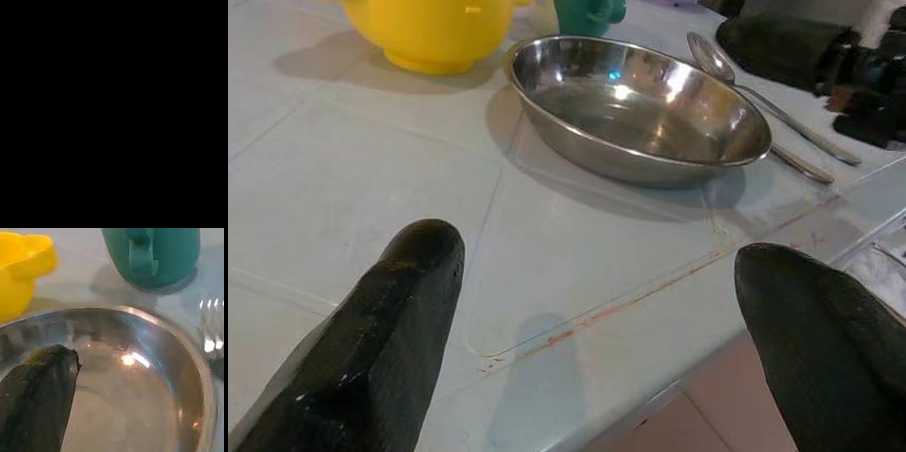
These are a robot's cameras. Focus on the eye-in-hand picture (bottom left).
Q1. How much extra depth does the point at <171, 242> have over the point at <42, 398>?
A1. By about 13.1 centimetres.

Q2. Is the point at <66, 391> nearer the camera than the point at <132, 396>, or is it the reverse?
A2. Going with the point at <66, 391>.

Q3. camera to the point at <96, 325> longer than camera to the point at <5, 392>? True or false?
A3. true

